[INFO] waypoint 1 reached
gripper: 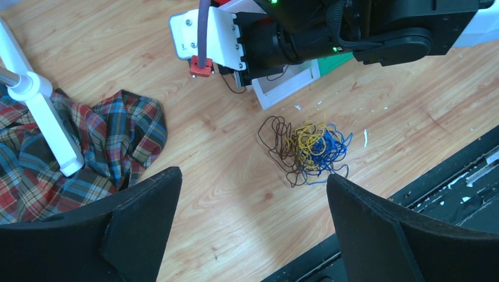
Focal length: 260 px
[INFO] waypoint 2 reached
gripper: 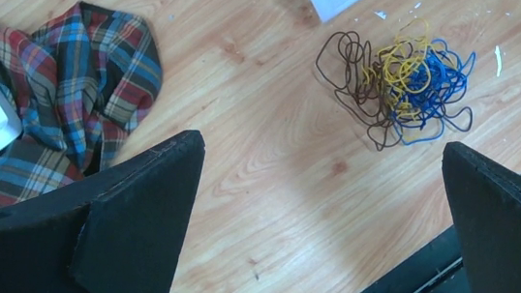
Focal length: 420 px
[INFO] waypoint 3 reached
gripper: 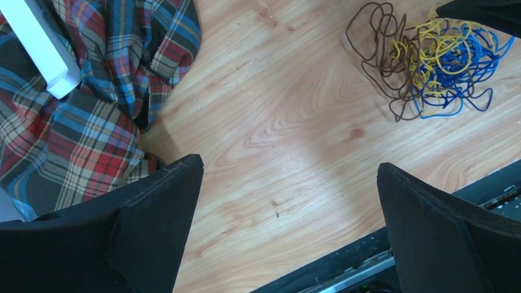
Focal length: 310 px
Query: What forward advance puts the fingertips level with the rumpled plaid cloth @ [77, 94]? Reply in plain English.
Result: Counting only the direction the gripper points, the rumpled plaid cloth @ [77, 94] is ahead of the jaw tips by 136 mm.
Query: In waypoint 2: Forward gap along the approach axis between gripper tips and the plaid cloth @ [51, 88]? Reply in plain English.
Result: Counting only the direction the gripper points, the plaid cloth @ [51, 88] is ahead of the jaw tips by 165 mm.
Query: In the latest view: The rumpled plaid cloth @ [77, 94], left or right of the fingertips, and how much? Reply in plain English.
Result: The left/right gap between the gripper fingers and the rumpled plaid cloth @ [77, 94] measures 218 mm to the left.
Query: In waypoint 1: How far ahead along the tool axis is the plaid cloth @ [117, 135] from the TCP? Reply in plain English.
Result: In the gripper's forward direction, the gap from the tips to the plaid cloth @ [117, 135] measures 190 mm.
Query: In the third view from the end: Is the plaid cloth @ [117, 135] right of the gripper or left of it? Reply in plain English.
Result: To reach the plaid cloth @ [117, 135], the hand has to go left.
